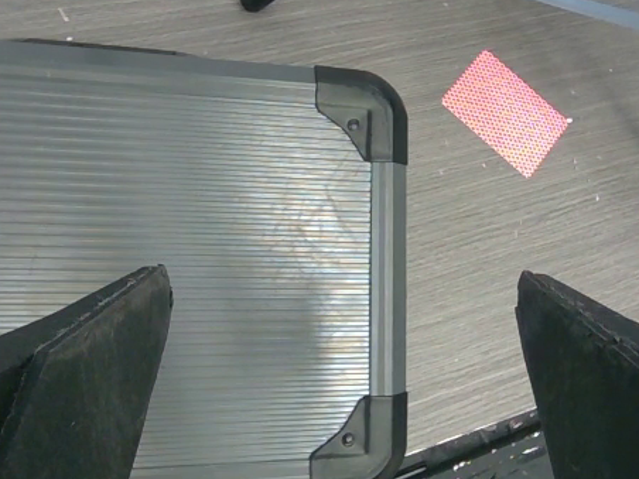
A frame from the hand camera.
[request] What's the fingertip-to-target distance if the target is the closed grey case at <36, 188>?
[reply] Roughly 17.8 cm.
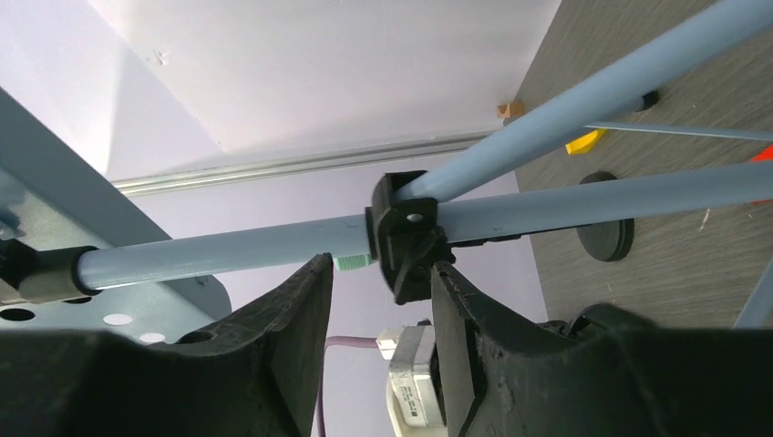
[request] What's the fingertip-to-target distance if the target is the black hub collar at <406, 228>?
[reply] Roughly 3.0 cm.
